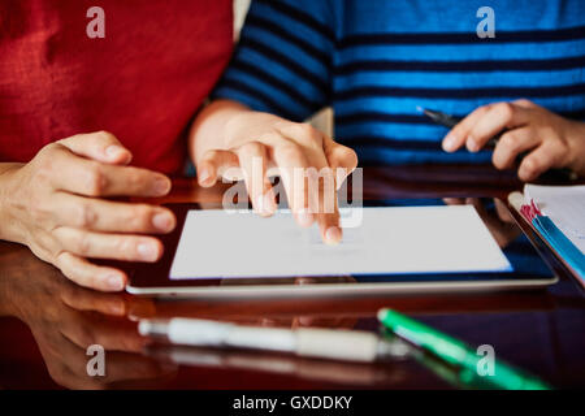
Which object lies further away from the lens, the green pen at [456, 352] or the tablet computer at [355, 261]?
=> The tablet computer.
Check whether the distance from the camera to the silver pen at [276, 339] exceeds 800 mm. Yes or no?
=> No.
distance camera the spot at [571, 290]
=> About 463 mm.
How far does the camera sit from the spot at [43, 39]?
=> About 629 mm.
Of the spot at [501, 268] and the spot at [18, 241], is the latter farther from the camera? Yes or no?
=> Yes.
